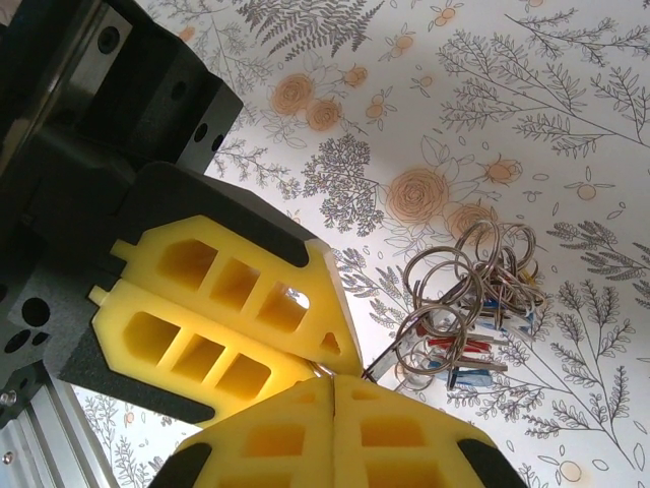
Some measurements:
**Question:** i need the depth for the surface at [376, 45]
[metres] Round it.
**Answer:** Around 0.32 m.

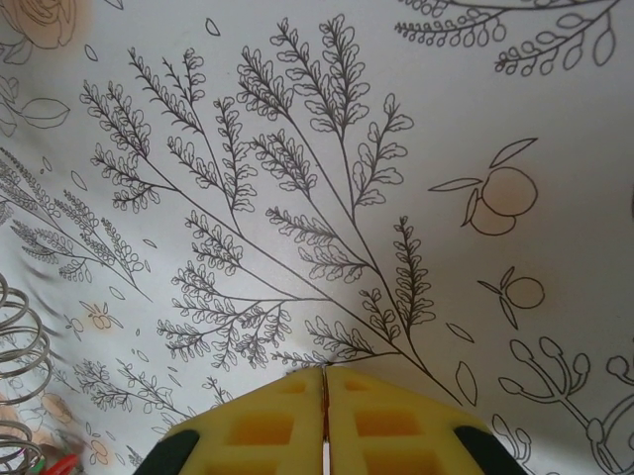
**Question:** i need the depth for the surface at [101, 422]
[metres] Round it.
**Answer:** Around 0.16 m.

